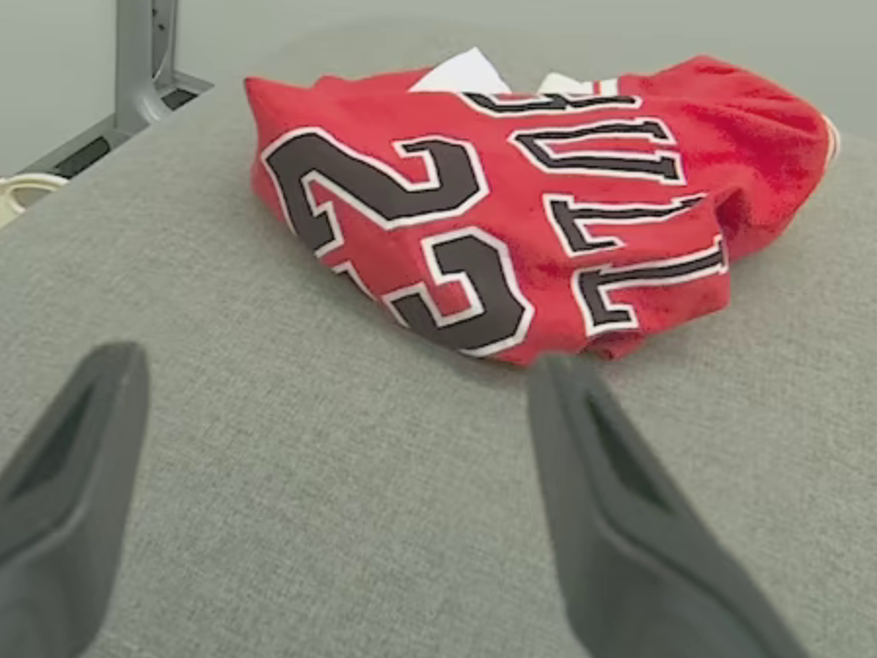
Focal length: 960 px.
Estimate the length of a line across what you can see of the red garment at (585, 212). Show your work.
Actual span ≈ 18.7 cm
Endpoints: (288, 226), (803, 202)
Apparent span = √((803 − 288)² + (226 − 202)²) = 516 px
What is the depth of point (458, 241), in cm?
30.6
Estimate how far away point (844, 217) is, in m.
0.43
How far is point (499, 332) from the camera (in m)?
0.30
